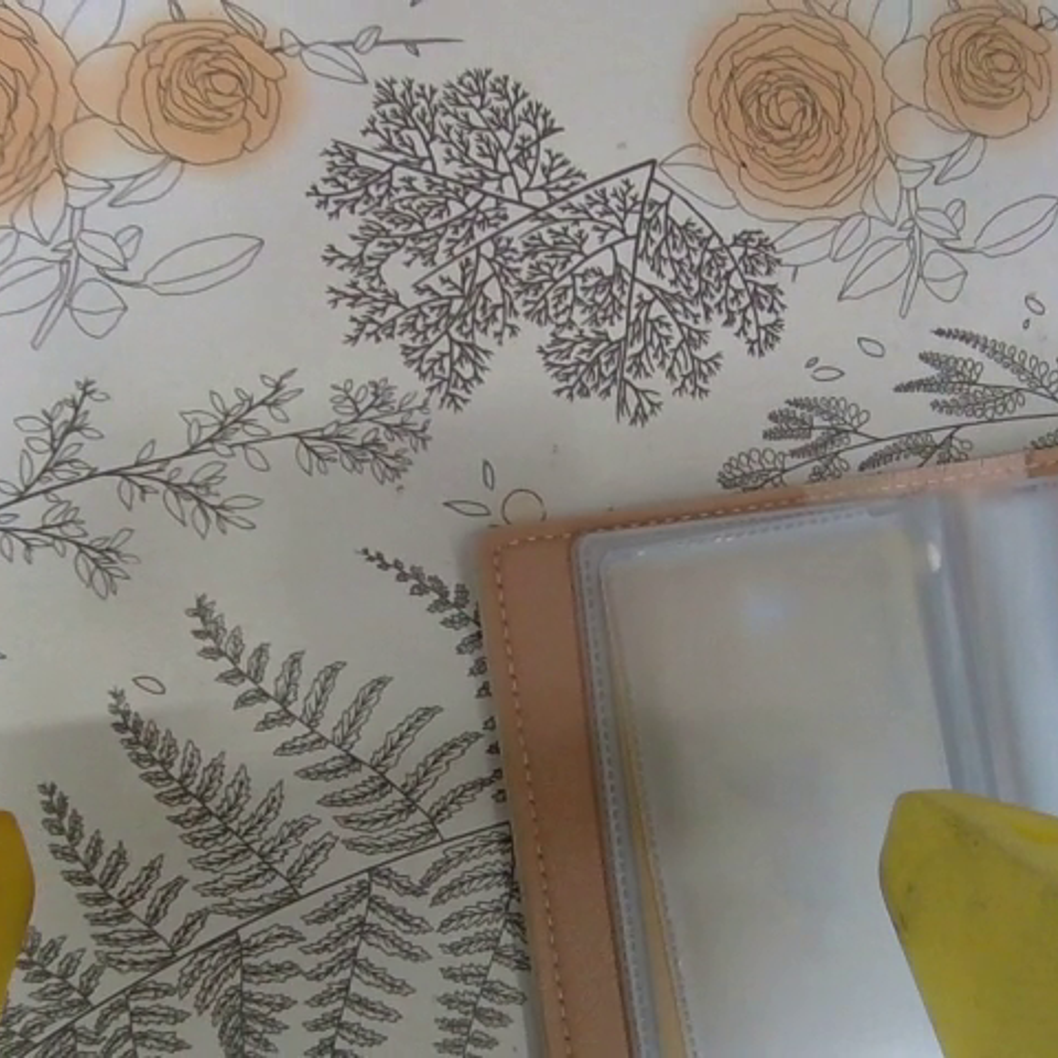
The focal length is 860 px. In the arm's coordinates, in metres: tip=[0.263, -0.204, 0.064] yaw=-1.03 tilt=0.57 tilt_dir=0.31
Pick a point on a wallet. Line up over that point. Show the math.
Wallet: pixel (730, 673)
Going straight down, the gripper lands at: (409, 767)
Error right in the picture ≈ 0.052 m
Error up in the picture ≈ 0.014 m
Picture right, in the arm's axes = (cos(yaw), sin(yaw)) = (cos(-1.03), sin(-1.03)) = (0.515, -0.857)
Picture up, in the arm's axes = (-sin(yaw), cos(yaw)) = (0.857, 0.515)
Move = error right * picture right + error up * picture up = 0.052 * (0.515, -0.857) + 0.014 * (0.857, 0.515) = (0.039, -0.037) m
Goal = tip + move = (0.263, -0.204) + (0.039, -0.037) = (0.302, -0.241) m
Distance to move = sqrt(0.039^2 + (-0.037)^2) = 0.054 m
Lined up to begin with (within 0.02 m)? 0.054 >= 0.02, so no
